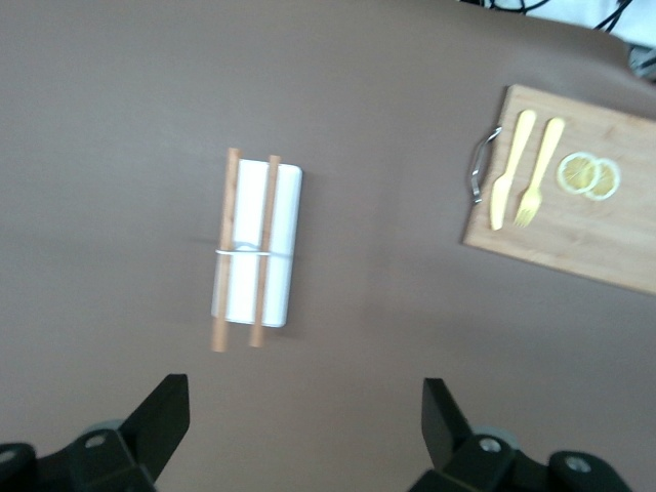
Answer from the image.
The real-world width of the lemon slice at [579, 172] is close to 2.5 inches.
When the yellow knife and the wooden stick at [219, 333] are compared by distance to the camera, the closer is the wooden stick.
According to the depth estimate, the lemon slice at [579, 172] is 22.5 inches from the camera.
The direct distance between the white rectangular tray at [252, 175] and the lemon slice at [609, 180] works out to 20.4 inches.
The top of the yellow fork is 0.9 inches above the tabletop.
